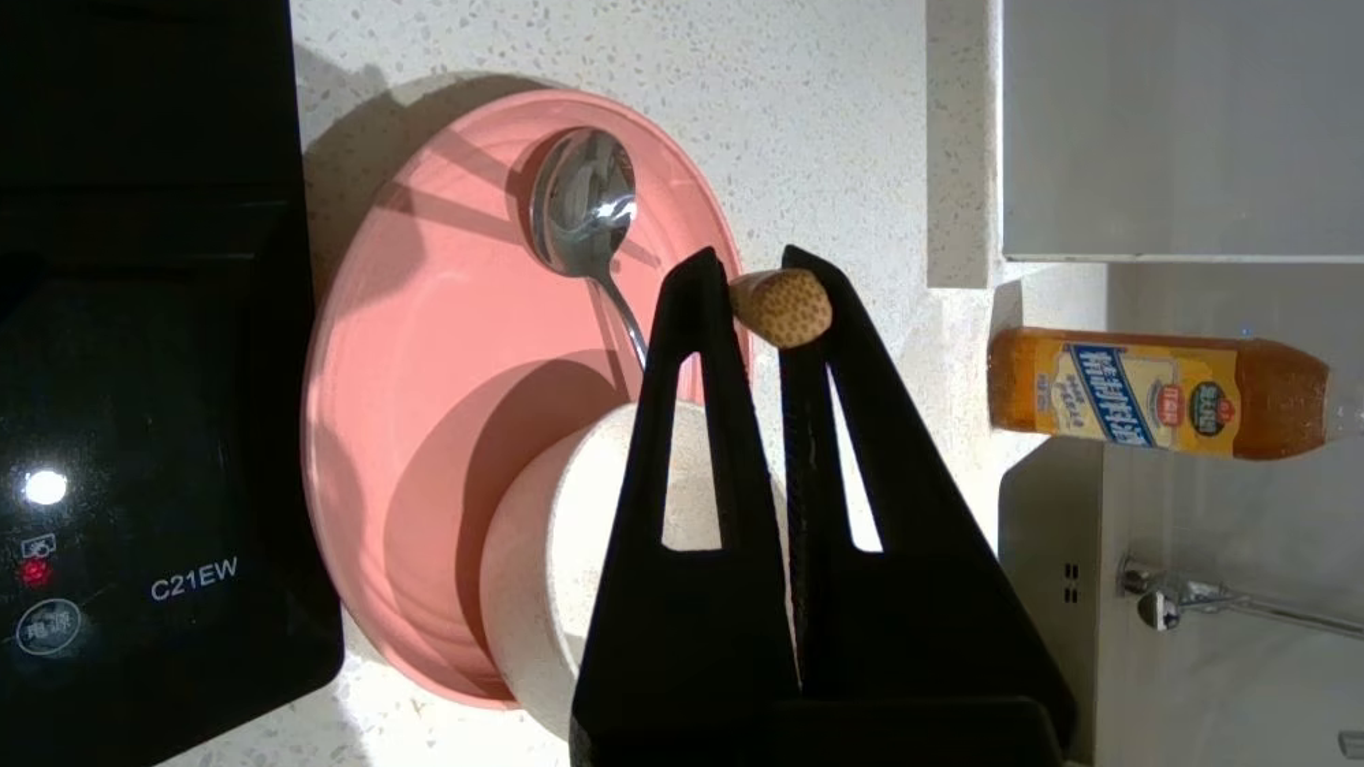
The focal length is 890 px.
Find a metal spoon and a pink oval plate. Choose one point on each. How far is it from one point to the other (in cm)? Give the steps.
Metal spoon: pixel (584, 209), depth ≈ 29.9 cm
Pink oval plate: pixel (433, 373), depth ≈ 27.4 cm
Difference in the image plane ≈ 7.0 cm
Depth difference = 29.9 − 27.4 = 2.5 cm
Distance = √(difference in the image plane² + depth difference²) = √(7.0² + 2.5²) = 7.4 cm
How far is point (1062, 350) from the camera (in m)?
0.629
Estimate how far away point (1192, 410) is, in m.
0.573
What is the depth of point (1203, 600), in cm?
104.9
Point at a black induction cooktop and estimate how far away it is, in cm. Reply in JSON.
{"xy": [38, 306], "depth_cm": 19.3}
